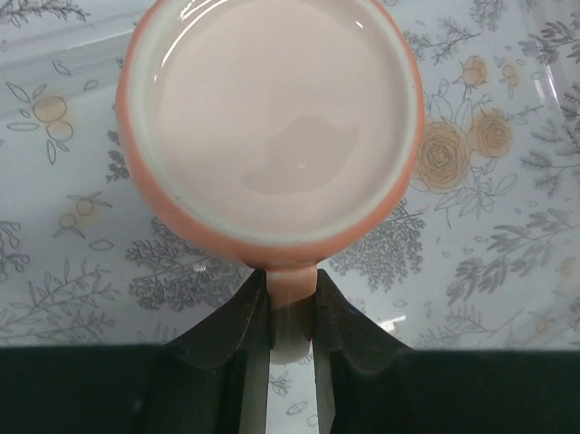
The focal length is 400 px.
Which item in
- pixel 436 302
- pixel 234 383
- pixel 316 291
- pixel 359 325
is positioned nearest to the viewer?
pixel 234 383

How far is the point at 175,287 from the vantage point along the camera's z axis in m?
0.18

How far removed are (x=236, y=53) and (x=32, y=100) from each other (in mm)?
117

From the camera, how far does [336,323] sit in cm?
9.0

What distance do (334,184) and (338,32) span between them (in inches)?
1.59

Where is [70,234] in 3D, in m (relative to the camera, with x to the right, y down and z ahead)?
(-0.093, 0.008, 0.169)

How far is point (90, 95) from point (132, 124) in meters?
0.10

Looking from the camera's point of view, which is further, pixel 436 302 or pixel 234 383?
pixel 436 302

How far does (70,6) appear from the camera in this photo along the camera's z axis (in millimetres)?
173

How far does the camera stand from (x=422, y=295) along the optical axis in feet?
0.72

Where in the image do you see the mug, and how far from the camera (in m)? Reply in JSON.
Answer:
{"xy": [272, 112], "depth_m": 0.097}

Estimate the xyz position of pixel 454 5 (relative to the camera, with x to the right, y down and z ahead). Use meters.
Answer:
(0.096, -0.123, 0.233)

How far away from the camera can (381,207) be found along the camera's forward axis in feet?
0.34

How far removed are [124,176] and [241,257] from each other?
10.0 centimetres

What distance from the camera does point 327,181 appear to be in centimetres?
9.8

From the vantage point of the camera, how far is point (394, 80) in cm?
10.6

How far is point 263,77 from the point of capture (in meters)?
0.10

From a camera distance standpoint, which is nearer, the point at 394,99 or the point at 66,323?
the point at 394,99
